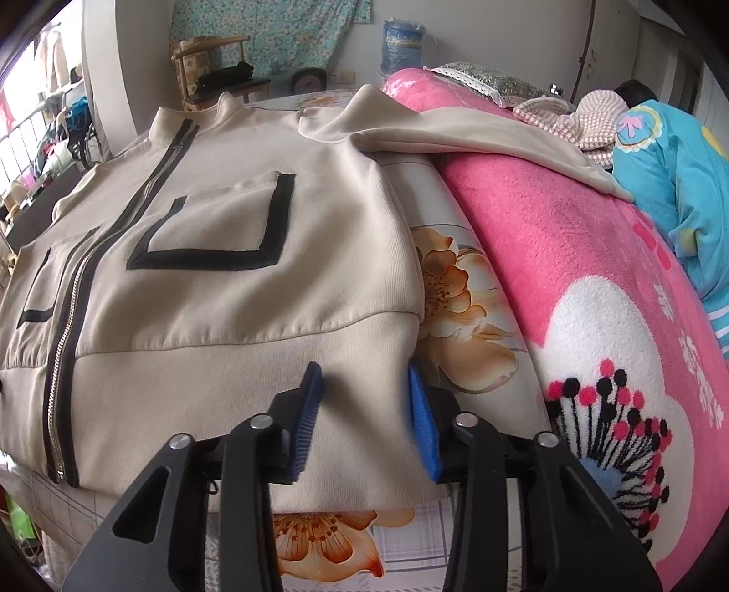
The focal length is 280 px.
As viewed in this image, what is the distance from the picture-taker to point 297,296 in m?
0.151

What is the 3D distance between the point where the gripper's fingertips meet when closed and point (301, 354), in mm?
32

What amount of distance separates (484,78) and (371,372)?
0.669 meters

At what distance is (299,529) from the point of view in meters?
0.090

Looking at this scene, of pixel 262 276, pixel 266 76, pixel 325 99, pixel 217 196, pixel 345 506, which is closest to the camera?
pixel 345 506

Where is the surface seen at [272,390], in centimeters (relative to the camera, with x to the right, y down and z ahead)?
(-4.2, 4.3, 12.4)

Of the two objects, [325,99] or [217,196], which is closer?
[217,196]

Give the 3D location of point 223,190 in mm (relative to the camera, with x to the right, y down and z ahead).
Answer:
(-128, -103, 224)

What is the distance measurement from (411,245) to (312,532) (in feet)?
0.492

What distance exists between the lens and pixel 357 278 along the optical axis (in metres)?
0.148

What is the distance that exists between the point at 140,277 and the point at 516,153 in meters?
0.354

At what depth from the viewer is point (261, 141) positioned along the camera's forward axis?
1.006 ft

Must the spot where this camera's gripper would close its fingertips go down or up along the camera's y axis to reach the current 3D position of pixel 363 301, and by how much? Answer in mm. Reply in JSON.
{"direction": "up", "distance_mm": 36}

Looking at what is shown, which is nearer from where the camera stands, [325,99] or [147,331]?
[147,331]

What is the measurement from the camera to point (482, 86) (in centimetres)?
43.3

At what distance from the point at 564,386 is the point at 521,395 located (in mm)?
32

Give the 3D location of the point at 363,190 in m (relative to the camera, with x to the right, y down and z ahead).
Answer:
(0.002, -0.080, 0.192)

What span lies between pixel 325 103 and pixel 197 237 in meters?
0.425

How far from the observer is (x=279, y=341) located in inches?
5.48

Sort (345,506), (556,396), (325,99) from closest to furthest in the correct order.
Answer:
1. (345,506)
2. (556,396)
3. (325,99)

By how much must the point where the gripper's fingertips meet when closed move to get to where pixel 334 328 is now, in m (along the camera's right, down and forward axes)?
(-0.014, -0.023, 0.006)

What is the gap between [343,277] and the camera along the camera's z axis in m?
0.152

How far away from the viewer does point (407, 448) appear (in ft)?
0.319

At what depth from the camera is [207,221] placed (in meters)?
0.171

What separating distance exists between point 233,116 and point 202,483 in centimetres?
49.5

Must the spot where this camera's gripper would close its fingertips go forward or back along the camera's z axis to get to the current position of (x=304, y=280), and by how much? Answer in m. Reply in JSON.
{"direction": "forward", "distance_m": 0.027}

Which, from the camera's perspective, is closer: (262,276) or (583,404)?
(583,404)
